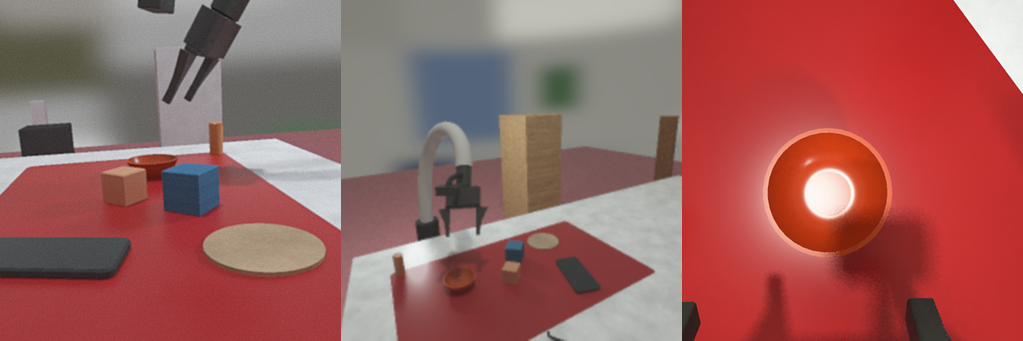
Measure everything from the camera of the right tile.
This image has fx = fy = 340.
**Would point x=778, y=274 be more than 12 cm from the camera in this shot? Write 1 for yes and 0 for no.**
1

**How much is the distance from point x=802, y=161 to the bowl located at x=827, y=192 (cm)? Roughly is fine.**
3 cm.

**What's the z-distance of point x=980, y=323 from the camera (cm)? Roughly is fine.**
23 cm.

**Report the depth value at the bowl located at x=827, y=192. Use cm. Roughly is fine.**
24 cm.

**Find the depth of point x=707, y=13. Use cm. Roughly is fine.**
26 cm.

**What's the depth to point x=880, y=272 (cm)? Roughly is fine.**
24 cm.

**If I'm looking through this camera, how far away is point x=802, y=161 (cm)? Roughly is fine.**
24 cm.

